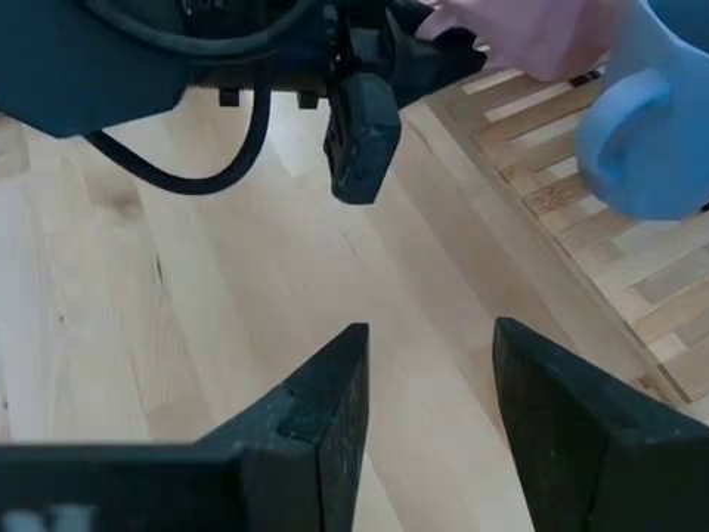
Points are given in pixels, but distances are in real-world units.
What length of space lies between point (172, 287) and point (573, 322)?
13.57 inches

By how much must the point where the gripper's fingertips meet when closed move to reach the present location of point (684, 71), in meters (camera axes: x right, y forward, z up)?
(0.101, 0.056, 0.088)

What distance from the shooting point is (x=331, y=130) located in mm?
222

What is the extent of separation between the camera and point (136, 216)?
474mm

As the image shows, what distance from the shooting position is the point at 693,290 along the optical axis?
0.215 metres

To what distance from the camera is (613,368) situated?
364 mm

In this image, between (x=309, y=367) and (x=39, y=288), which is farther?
(x=39, y=288)

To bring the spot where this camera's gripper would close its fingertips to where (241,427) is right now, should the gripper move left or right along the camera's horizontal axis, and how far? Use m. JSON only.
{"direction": "left", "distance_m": 0.032}

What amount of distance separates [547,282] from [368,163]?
0.863ft

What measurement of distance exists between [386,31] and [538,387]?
19.2 cm

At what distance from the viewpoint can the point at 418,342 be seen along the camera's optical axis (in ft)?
1.275

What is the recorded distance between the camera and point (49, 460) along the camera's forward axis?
0.120 feet

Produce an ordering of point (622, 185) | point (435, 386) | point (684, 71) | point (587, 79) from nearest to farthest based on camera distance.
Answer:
point (684, 71)
point (622, 185)
point (587, 79)
point (435, 386)

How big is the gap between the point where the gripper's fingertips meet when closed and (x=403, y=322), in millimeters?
292

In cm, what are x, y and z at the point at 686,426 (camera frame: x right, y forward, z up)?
(4.3, 5.9, -2.1)

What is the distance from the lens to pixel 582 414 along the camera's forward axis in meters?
0.066

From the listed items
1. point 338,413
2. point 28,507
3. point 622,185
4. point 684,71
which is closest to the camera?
point 28,507

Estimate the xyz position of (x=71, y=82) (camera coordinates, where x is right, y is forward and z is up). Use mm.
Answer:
(-85, 150, 56)

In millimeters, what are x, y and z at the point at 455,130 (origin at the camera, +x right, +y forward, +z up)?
(62, 290, 83)

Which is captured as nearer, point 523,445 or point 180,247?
point 523,445

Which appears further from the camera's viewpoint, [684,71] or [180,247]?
[180,247]

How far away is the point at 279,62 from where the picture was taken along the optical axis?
22.1 cm

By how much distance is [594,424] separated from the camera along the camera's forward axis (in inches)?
2.46

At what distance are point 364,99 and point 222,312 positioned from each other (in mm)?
273

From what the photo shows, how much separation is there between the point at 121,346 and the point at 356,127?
0.313 m

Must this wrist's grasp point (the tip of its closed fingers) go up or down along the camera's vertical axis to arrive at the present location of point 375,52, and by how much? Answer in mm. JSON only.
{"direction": "up", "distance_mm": 113}

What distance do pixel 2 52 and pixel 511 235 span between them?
1.249 ft
